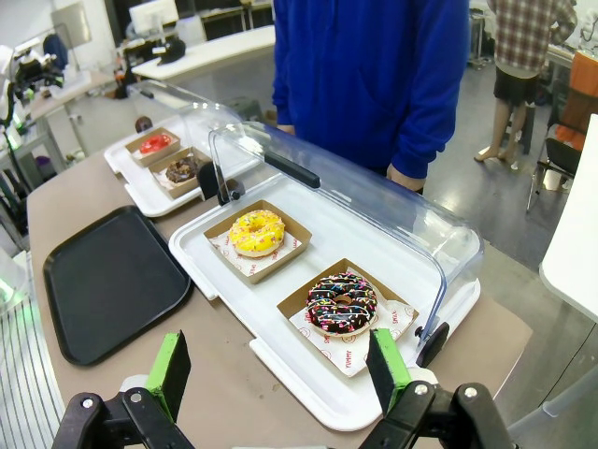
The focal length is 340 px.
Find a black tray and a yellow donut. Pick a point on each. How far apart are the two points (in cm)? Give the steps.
Black tray: at (115, 280), depth ≈ 54.8 cm
Yellow donut: at (256, 234), depth ≈ 54.3 cm
Offset across the image ≈ 27.9 cm
Depth offset = 54.8 − 54.3 = 0.5 cm
Straight-line distance = √(offset across the image² + depth offset²) = √(27.9² + 0.5²) = 27.9 cm
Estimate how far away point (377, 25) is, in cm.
52.2
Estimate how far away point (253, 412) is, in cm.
37.0
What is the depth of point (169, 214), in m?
0.672
